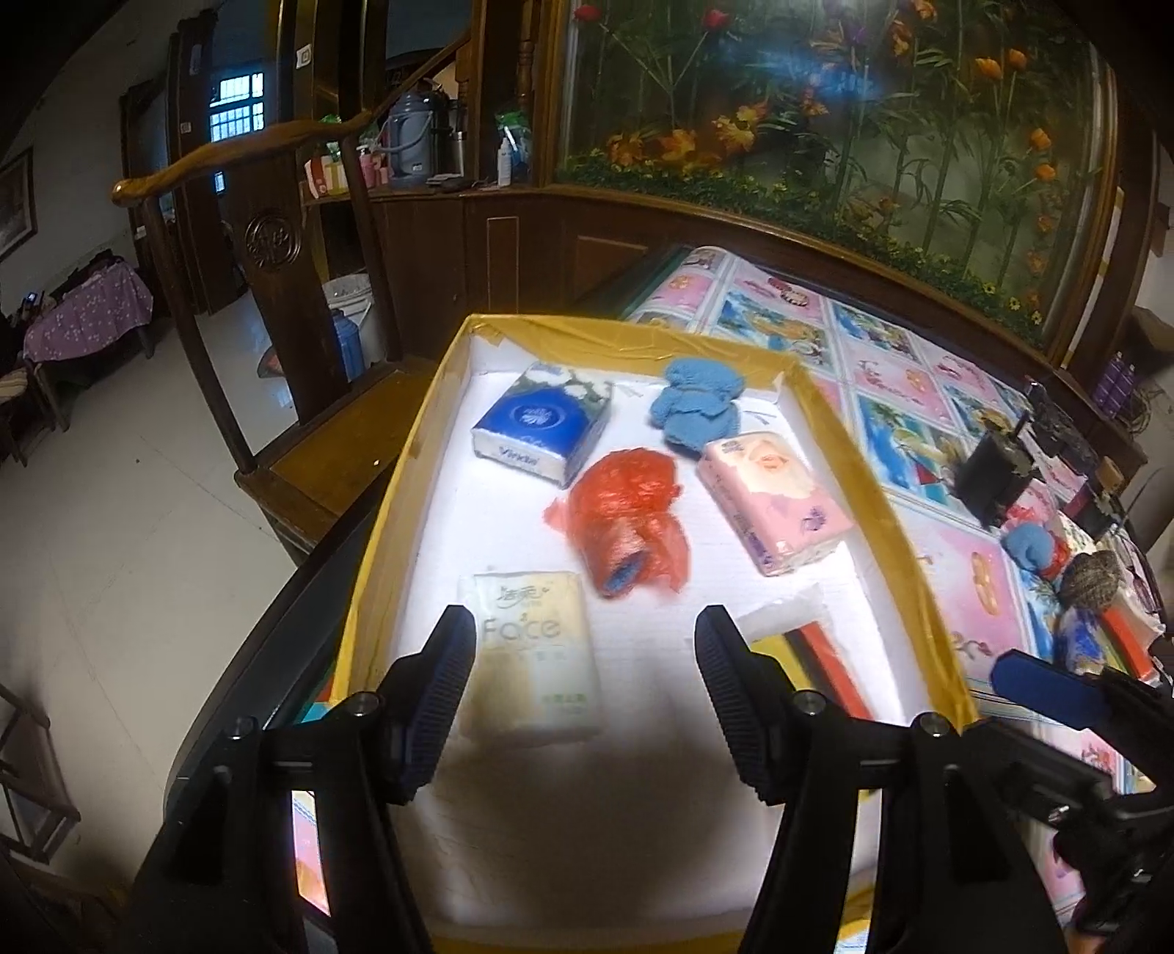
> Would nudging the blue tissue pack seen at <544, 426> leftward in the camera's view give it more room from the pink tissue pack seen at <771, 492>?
yes
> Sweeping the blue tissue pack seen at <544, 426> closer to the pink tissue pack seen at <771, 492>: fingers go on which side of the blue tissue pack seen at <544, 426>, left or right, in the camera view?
left
